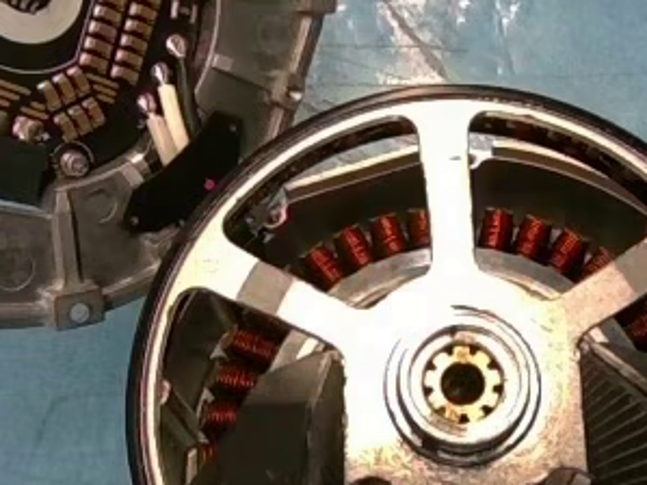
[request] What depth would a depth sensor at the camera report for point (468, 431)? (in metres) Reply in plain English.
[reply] About 0.098 m from the camera.
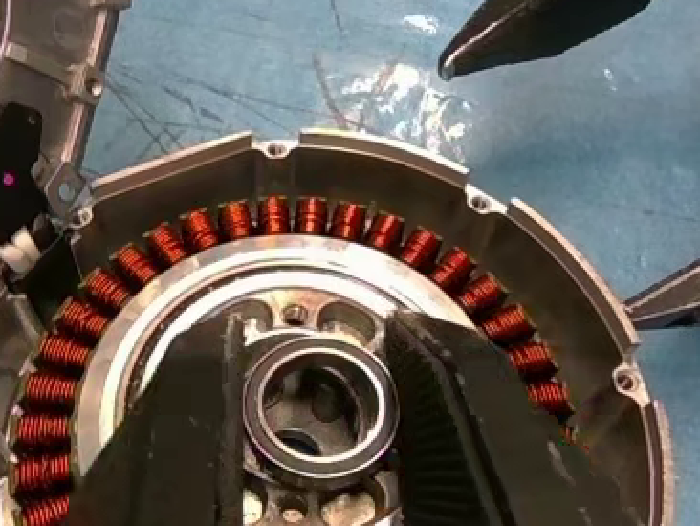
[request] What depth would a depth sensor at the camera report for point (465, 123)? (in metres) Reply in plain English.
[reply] About 0.172 m from the camera.
